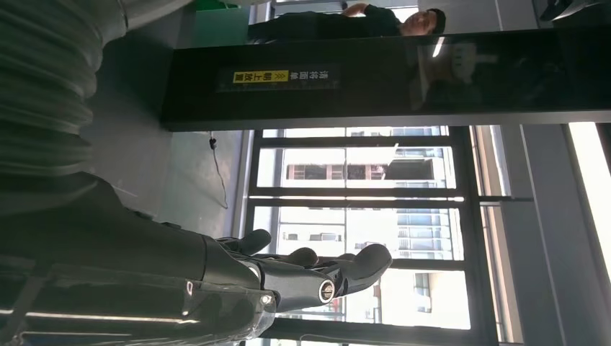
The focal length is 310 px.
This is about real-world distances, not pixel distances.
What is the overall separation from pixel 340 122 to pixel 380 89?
7.9 cm

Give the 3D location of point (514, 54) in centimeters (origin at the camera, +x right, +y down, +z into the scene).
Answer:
(31.2, -18.3, 45.7)

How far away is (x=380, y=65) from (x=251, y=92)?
0.210 metres

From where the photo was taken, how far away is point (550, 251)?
2.025 m

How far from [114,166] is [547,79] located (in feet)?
2.017

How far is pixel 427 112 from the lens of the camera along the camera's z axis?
45.4 cm

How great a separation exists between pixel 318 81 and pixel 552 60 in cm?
34.0

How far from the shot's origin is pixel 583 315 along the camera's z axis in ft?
6.081

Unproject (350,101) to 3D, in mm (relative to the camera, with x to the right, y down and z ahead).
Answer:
(70, -116, 474)

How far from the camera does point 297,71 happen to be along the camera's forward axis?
502mm

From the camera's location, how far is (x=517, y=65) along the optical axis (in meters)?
0.451

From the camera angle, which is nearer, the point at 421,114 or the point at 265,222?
the point at 421,114

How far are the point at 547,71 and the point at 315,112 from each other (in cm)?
33.9

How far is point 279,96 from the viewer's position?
49.2 centimetres

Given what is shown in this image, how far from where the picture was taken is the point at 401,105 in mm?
462

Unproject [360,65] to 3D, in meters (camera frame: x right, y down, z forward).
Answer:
(0.089, -0.176, 0.489)

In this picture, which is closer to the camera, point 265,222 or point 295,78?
point 295,78

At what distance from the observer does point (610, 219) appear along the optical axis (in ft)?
4.726

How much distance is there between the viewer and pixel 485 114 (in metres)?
0.444

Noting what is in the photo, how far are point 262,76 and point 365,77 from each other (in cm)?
16.6
